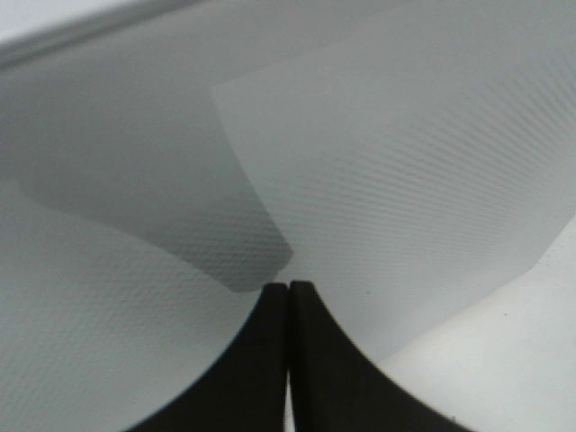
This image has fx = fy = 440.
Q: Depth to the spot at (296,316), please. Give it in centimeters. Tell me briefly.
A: Maybe 9.6 centimeters.
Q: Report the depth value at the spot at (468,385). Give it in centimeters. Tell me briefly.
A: It's 25.3 centimeters away.
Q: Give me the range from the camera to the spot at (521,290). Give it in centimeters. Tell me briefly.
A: Approximately 28.5 centimeters.
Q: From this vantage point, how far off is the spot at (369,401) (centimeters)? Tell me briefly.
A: It's roughly 6.6 centimeters from the lens.
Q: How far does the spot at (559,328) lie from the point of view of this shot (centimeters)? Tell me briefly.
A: 26.8 centimeters.
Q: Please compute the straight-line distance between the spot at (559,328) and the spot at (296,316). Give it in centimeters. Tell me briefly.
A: 24.2 centimeters or so.
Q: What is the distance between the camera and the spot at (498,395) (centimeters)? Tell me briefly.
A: About 24.9 centimeters.
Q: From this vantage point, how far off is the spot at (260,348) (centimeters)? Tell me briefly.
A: 8.3 centimeters, roughly.
